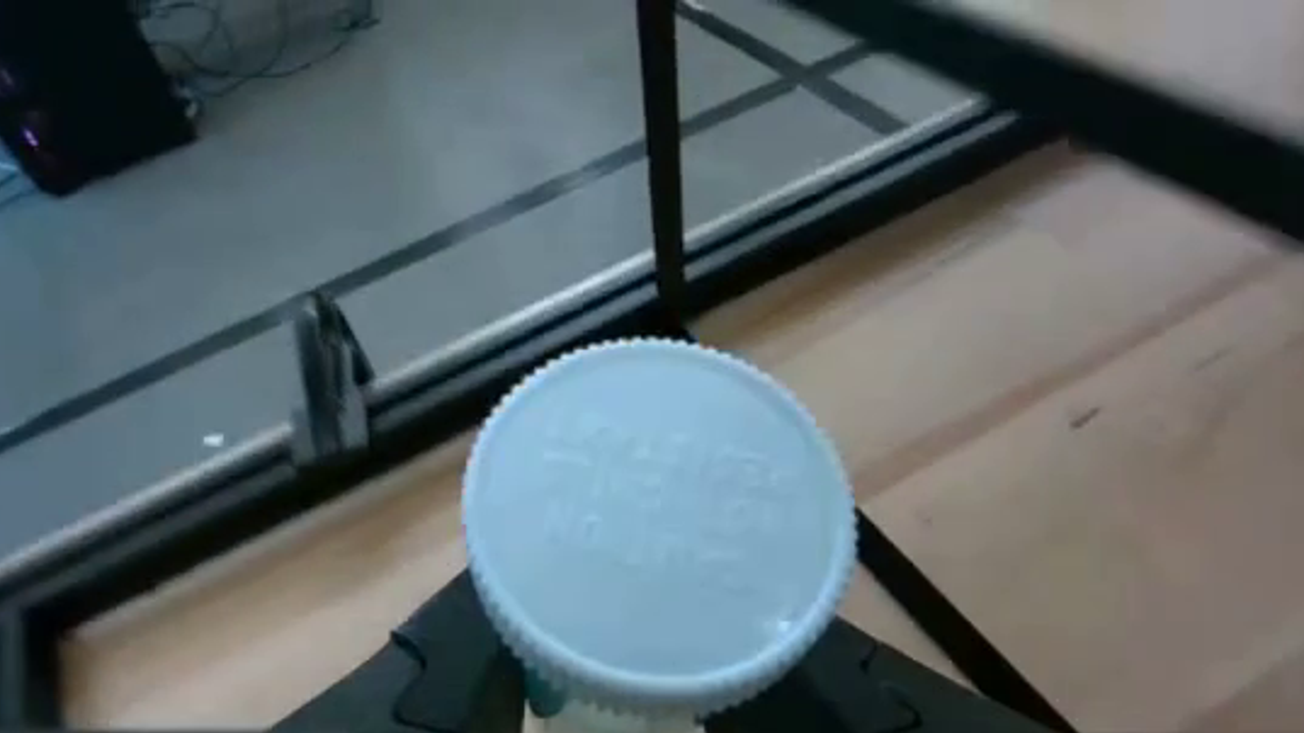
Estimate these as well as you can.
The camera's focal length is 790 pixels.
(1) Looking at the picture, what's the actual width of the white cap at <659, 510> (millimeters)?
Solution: Approx. 32 mm
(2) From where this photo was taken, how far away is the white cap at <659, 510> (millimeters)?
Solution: Approx. 65 mm
